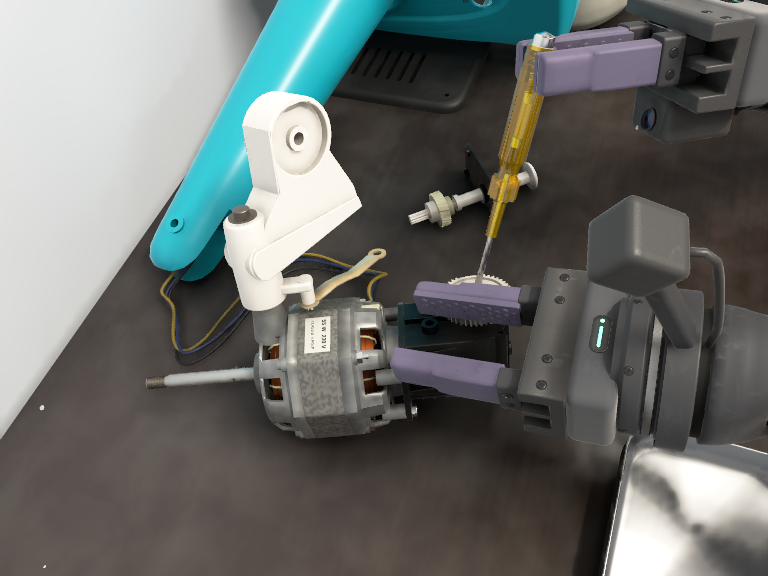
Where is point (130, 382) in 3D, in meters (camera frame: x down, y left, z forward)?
(0.064, 0.171, 0.444)

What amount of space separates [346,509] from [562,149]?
31.9 centimetres

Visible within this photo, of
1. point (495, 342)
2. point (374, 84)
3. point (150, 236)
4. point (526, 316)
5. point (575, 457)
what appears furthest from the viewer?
point (374, 84)

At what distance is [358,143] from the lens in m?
0.55

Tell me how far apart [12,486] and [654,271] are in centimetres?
40.0

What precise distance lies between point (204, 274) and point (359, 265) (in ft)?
0.45

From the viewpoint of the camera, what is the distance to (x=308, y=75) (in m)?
0.47

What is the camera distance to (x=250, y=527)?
1.247 feet

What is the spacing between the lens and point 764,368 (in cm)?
24.7

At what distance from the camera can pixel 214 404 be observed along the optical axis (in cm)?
42.7

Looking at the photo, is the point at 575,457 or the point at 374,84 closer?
the point at 575,457

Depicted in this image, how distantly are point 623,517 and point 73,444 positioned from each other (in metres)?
0.34

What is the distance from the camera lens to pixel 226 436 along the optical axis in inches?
16.28

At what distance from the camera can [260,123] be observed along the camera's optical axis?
323mm

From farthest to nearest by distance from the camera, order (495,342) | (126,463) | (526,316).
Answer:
(126,463), (495,342), (526,316)

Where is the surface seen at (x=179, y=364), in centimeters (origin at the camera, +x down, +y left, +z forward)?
(5.2, 13.9, 44.7)

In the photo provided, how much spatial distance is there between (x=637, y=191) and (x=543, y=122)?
0.10 metres

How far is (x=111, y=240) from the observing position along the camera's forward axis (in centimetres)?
50.3

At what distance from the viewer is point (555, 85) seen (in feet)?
0.94

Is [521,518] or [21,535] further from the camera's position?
[21,535]

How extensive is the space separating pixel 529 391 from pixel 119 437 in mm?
278

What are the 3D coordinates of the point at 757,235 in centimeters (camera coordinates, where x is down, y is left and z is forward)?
(-3.6, -25.7, 45.2)
